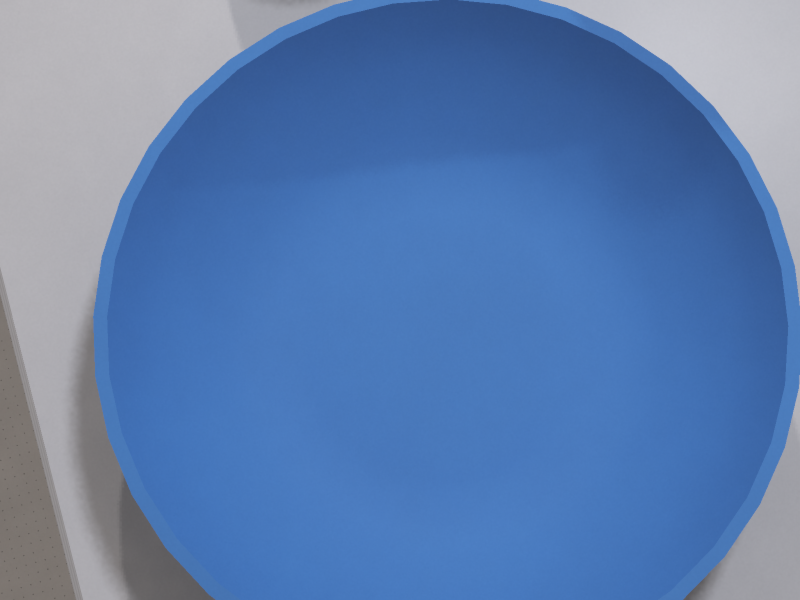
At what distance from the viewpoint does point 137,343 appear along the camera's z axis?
32.5cm

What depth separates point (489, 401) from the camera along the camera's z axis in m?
0.342

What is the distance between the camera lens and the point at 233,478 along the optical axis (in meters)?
0.330

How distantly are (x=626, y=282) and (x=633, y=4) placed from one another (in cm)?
7.1

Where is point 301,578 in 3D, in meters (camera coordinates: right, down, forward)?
(-0.021, 0.060, 0.321)

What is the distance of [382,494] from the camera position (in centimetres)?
33.8

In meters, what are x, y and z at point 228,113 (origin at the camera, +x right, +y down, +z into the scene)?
(-0.039, -0.042, 0.333)

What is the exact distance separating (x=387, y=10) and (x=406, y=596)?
0.130m

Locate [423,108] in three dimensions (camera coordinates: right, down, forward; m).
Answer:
(0.006, -0.045, 0.347)

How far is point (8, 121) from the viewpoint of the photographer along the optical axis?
0.359 meters

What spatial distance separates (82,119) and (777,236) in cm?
16.6

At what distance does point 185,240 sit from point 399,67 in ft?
0.208

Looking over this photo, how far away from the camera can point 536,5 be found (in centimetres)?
33.0

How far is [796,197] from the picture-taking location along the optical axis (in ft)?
1.163

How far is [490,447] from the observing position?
34.0 centimetres

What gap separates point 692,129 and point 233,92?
10.3cm

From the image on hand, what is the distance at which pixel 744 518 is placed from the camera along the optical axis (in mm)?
309

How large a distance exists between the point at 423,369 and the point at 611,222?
0.056m
